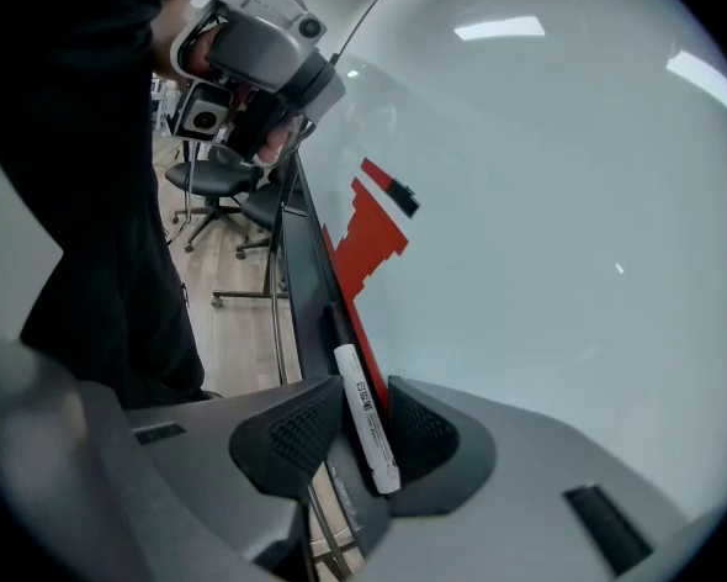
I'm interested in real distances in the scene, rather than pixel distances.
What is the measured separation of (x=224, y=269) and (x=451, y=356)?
1.339 m

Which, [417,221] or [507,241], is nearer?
[507,241]

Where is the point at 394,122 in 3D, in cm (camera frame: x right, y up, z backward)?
(2.5, 14.0, -12.2)

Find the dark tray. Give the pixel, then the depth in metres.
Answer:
(296, 258), 0.194 metres

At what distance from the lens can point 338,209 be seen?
0.193 m

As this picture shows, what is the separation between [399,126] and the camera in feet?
0.385

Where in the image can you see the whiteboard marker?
(365, 412)

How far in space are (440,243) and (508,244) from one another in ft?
0.113

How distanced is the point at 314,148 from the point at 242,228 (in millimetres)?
1264

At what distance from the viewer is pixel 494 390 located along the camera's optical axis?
6.5 centimetres

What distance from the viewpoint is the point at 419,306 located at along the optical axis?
0.101m

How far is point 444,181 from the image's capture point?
0.290 ft

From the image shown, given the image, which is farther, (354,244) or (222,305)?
(222,305)

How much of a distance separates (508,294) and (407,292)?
55 millimetres

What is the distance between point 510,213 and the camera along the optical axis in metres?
0.060

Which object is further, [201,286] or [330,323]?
[201,286]

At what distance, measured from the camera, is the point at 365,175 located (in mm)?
152

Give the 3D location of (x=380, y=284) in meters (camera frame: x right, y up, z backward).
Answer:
(0.012, 0.005, -0.129)

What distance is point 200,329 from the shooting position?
0.792m
